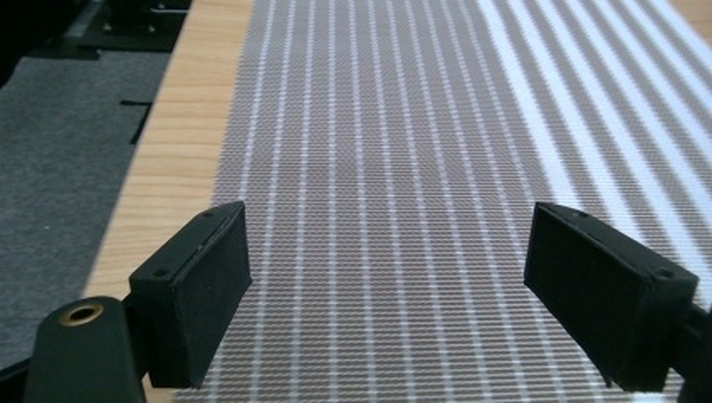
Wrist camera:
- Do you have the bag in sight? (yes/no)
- No.
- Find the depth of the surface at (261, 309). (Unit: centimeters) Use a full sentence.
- From the viewpoint of this photo, the surface at (261, 309) is 13.0 cm away.
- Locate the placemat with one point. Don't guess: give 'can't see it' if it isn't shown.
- (403, 126)
